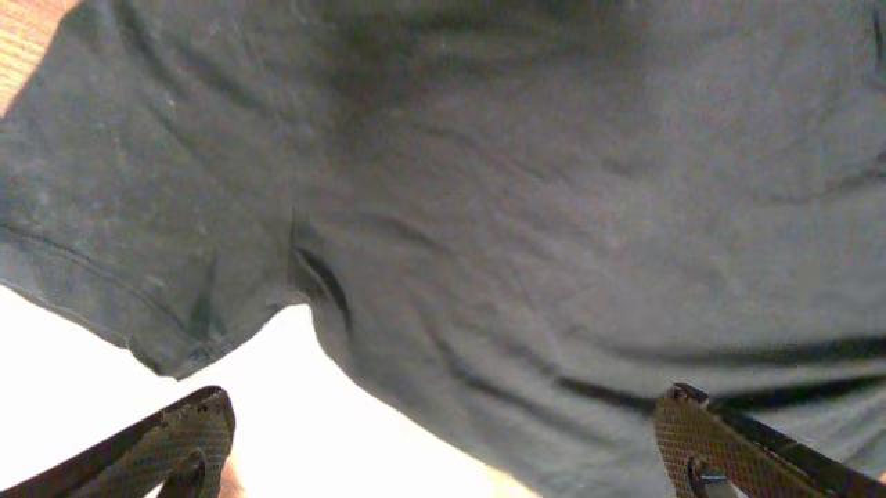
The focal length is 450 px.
Robot self-check: advance 10 centimetres in gripper direction; still short of the black cloth near <551, 188>? Write 1 for yes and 0 for no.
Answer: 1
sideways move needed to align with the black cloth near <551, 188> (centimetres)? Number only. Use signs: + is right.
Answer: 5.7
